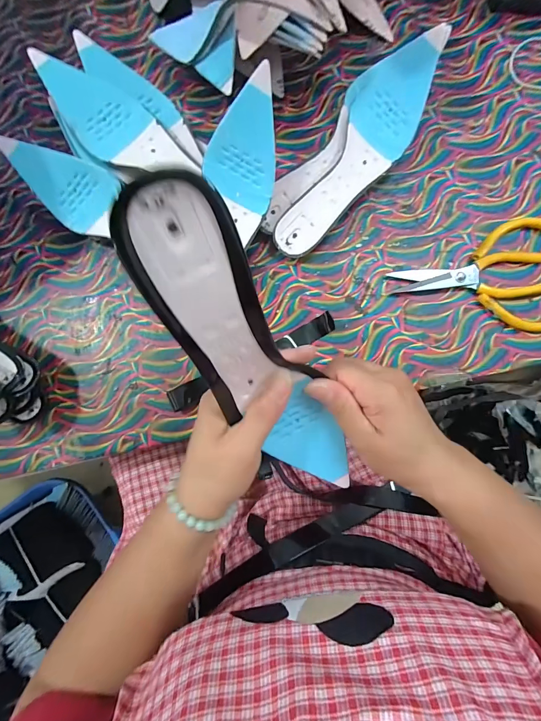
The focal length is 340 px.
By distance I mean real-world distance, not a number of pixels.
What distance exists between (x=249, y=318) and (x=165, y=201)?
71 mm

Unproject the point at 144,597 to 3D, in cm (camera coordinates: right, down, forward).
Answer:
(-9.9, 18.6, 26.4)

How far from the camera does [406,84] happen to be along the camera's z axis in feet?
1.180

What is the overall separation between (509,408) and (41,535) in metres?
1.340

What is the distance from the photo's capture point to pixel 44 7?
46.4cm

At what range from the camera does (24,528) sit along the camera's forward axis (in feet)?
2.820

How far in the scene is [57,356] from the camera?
398 mm

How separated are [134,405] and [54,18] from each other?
1.778 feet

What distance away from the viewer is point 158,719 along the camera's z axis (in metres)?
0.193

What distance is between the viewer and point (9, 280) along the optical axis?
16.22 inches

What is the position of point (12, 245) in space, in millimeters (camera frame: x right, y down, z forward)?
(-320, -142, 418)

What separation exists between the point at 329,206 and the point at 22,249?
1.235 ft

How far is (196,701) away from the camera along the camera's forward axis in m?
0.188

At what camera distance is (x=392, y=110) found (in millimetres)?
370

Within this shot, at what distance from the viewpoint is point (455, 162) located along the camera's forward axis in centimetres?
39.8

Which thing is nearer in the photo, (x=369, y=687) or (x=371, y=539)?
(x=369, y=687)

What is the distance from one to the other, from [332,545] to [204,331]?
31.3cm

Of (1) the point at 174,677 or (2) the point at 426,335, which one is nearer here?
(1) the point at 174,677

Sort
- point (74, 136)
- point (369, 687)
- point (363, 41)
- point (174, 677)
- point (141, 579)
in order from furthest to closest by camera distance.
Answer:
point (363, 41)
point (74, 136)
point (141, 579)
point (174, 677)
point (369, 687)

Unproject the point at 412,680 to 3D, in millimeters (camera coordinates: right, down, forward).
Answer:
(76, 172, 181)

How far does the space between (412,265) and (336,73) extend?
265mm

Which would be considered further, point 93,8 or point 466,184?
point 93,8

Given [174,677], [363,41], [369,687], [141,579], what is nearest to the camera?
[369,687]
